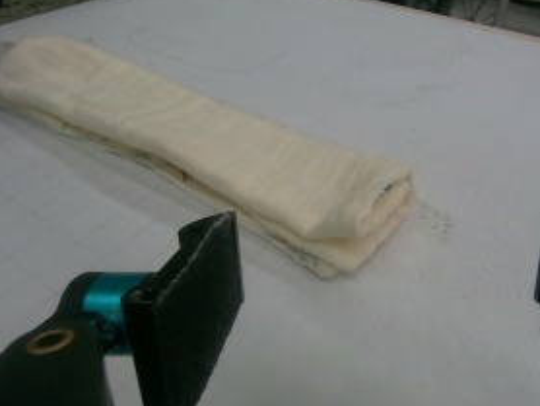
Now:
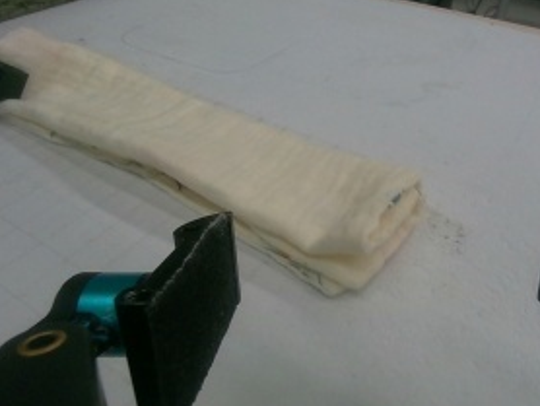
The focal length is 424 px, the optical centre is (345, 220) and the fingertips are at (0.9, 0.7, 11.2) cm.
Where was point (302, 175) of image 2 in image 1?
[301, 167]
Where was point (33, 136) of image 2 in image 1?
[45, 129]
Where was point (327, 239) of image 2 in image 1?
[323, 225]
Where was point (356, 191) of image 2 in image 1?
[351, 181]
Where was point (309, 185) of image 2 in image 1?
[308, 176]
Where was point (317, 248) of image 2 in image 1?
[314, 233]
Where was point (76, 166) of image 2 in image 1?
[87, 157]
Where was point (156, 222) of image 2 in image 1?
[162, 210]
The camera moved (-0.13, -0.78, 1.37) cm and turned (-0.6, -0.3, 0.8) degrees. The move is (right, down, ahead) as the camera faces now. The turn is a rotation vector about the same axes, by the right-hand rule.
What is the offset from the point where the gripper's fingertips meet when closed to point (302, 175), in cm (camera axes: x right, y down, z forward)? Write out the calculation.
Same point in image 1: (301, 167)
Lens distortion: small
Without the rotation = (301, 167) rotated by (0.6, 0.3, -0.8) degrees = (302, 163)
Shift in y = 163 - 175 = -12 px
Pixels from centre = 163 - 220 = -57 px
Depth = (focal length · move down - pixels from centre · move ahead) / shift = (424 · (-0.78) - (-57) · 1.37) / (-12) = (-330.72 - (-78.09)) / (-12) = -252.63 / (-12) = 21.1 cm
Right of the camera = (x - centre x) · depth / focal length = (302 - 345) · 21.1 / 424 = -2.1 cm
Down from the camera = (y - centre y) · depth / focal length = (175 - 220) · 21.1 / 424 = -2.2 cm
Offset = (right, down, depth) - fingertips = (-2.1, -2.2, 21.1) - (0.9, 0.7, 11.2) = (-3.0, -2.9, 9.9) cm
Is that point where the fingertips would close? no
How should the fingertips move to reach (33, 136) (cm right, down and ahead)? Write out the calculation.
Same point in image 1: (45, 129)
Lens distortion: small
Without the rotation = (45, 129) rotated by (0.6, 0.3, -0.8) degrees = (46, 129)
Shift in x = 46 - 33 = 13 px
Pixels from centre = 46 - 345 = -299 px
Depth = (focal length · move right - pixels from centre · move ahead) / shift = (424 · (-0.13) - (-299) · 1.37) / 13 = (-55.12 - (-409.63)) / 13 = 354.51 / 13 = 27.3 cm
Right of the camera ≈ -20.3 cm
Down from the camera ≈ -5.5 cm
Offset = (right, down, depth) - fingertips = (-20.3, -5.5, 27.3) - (0.9, 0.7, 11.2) = (-21.2, -6.2, 16.1) cm
Is that point where the fingertips would close? no
